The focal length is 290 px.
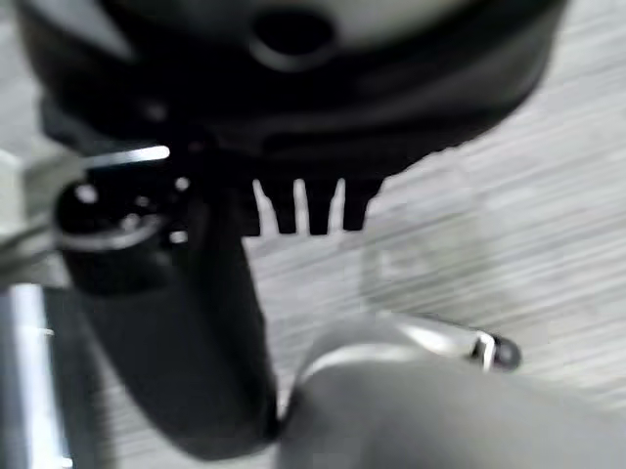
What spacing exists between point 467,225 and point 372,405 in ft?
1.930

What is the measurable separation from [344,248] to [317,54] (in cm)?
59.1

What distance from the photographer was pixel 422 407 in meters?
0.066

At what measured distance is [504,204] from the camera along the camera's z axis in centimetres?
56.5

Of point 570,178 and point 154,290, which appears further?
point 570,178

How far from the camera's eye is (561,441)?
117 millimetres

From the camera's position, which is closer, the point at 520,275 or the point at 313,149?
the point at 313,149

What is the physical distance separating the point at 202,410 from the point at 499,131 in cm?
69.2

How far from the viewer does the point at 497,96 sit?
0.158 feet

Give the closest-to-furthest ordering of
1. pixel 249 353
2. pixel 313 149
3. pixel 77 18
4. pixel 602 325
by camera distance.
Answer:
pixel 77 18 < pixel 313 149 < pixel 249 353 < pixel 602 325

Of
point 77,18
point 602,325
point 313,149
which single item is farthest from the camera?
point 602,325

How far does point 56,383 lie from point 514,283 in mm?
919

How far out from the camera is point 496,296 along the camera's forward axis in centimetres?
55.3

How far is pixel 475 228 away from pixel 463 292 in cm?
12.8

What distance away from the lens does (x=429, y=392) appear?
72 millimetres

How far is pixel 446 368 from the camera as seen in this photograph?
3.08 inches

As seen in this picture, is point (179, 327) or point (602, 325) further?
point (602, 325)

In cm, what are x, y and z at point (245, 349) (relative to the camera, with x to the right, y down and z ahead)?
(-1.8, 2.9, 8.1)

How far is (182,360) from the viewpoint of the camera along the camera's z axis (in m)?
0.073

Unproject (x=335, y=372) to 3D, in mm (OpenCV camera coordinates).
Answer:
(7, 37, 84)

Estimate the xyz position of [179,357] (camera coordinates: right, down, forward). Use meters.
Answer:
(-0.032, 0.028, 0.072)

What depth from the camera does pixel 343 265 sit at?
0.627 meters
